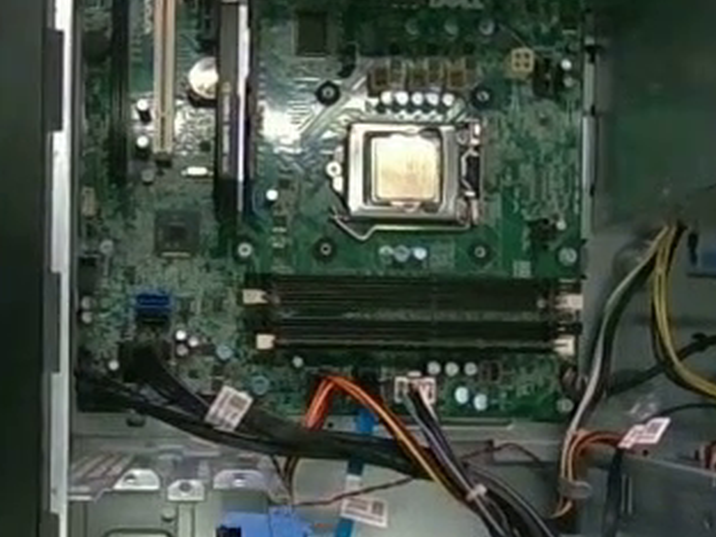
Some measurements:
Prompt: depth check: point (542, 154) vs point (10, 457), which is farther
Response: As for point (542, 154) and point (10, 457), the farther away is point (542, 154).

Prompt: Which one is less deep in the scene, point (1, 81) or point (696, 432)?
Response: Comparing how far point (1, 81) and point (696, 432) are from the camera, the nearer is point (1, 81).

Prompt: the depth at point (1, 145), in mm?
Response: From the look of it, point (1, 145) is 276 mm from the camera.

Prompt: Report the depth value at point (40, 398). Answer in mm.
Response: The z-distance from the camera to point (40, 398) is 271 mm.

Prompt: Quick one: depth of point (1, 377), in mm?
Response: The scene depth at point (1, 377) is 268 mm.

